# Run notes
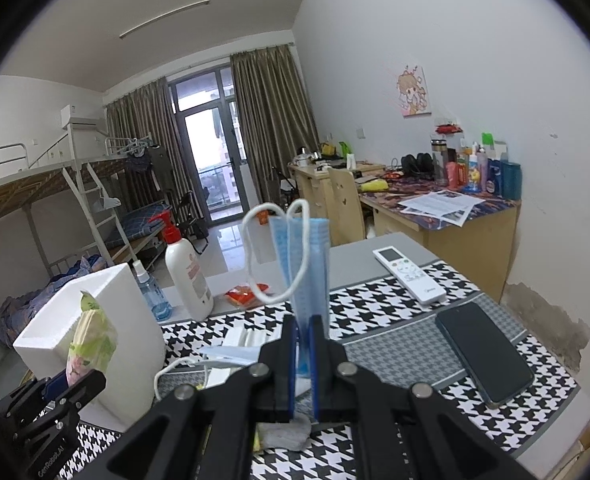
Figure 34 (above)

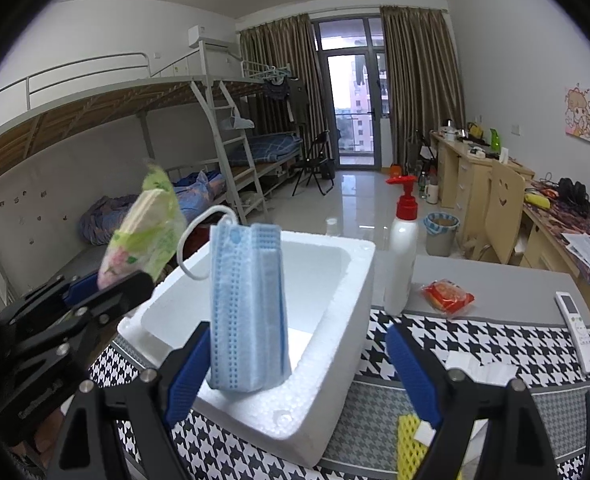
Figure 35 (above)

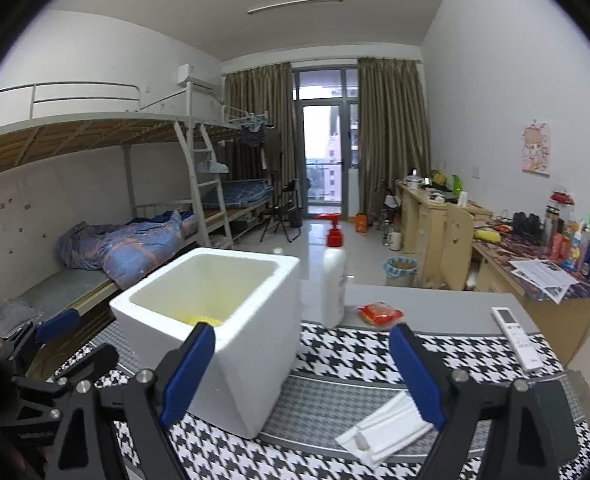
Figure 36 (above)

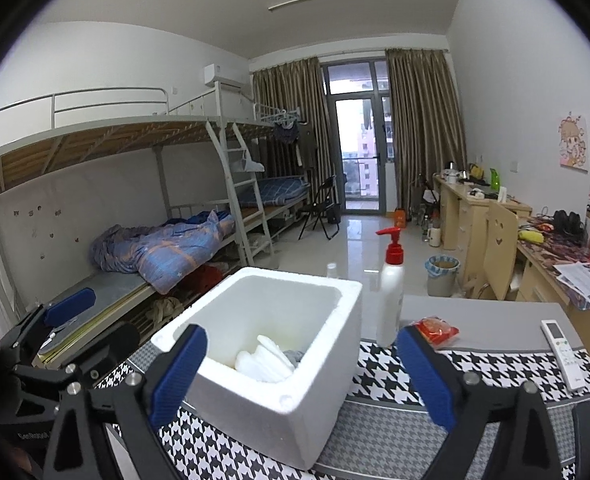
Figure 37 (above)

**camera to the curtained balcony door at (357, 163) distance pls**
375.2 cm.

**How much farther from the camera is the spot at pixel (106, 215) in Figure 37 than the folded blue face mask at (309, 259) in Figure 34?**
170.5 cm.

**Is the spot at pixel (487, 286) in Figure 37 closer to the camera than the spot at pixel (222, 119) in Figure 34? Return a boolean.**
True

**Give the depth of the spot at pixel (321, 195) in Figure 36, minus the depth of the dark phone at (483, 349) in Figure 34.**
387.1 cm.

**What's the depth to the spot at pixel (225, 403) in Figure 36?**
18.3 cm.

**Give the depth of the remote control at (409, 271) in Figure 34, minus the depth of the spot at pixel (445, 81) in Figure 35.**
-202.7 cm.

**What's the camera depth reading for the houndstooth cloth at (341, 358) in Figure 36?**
34.0 cm.

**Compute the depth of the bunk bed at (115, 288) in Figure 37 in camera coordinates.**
127.3 cm.

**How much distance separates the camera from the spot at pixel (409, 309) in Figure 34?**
32.7 cm.

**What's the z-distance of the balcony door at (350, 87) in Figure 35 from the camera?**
317.6 cm.

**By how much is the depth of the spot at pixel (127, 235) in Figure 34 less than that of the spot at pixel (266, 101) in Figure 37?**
109.4 cm.

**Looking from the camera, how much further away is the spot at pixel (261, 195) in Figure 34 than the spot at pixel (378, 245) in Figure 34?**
321.9 cm.

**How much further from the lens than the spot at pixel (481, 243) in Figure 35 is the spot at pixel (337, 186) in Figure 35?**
203.1 cm.

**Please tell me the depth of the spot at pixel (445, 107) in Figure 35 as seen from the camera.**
261.1 cm.

